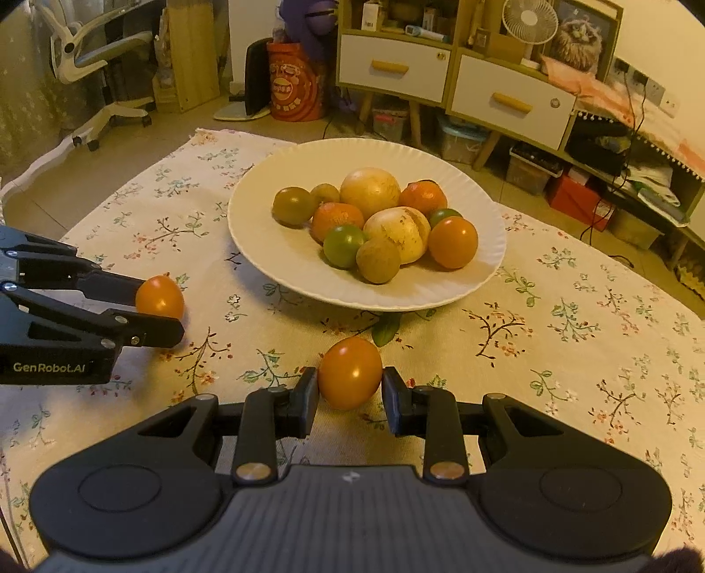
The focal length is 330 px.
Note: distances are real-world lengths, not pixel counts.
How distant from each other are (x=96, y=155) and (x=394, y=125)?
1374mm

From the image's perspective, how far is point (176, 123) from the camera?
1239 millimetres

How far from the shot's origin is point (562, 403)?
17.6cm

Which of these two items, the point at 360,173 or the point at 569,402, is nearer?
the point at 569,402

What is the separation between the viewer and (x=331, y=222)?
8.94 inches

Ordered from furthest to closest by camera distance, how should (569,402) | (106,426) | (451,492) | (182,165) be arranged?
(182,165), (569,402), (106,426), (451,492)

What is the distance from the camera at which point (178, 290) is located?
0.18m

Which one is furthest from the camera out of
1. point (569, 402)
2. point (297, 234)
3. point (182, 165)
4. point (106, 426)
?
point (182, 165)

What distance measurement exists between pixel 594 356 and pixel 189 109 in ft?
6.11

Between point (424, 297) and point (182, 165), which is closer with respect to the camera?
point (424, 297)

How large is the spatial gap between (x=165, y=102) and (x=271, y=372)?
6.010 ft

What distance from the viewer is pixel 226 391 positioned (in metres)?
0.18

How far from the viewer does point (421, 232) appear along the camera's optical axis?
20.8 cm

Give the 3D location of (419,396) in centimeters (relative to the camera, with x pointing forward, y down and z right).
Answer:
(9.8, 3.0, 2.2)

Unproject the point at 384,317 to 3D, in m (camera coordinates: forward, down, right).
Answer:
(0.217, 0.012, 0.023)

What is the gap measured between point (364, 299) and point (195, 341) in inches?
4.52

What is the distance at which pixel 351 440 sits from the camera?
16.6 cm

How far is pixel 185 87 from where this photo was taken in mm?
1256

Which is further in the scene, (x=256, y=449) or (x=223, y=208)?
(x=223, y=208)

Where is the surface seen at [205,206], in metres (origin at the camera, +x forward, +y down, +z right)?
(0.280, -0.088, -0.136)

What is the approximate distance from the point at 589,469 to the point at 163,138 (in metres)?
1.58

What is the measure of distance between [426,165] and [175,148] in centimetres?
118.8

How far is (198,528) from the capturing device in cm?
3.8
